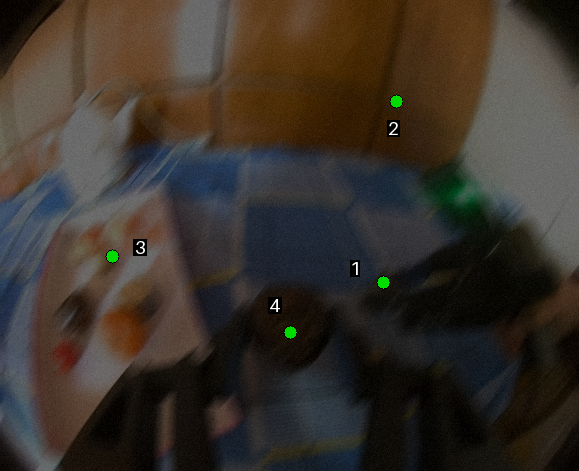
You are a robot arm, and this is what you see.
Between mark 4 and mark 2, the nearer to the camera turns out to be mark 4.
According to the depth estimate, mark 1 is 200 millimetres from the camera.
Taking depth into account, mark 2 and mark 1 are 514 millimetres apart.
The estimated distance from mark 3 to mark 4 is 221 millimetres.
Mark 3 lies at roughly 193 millimetres from the camera.
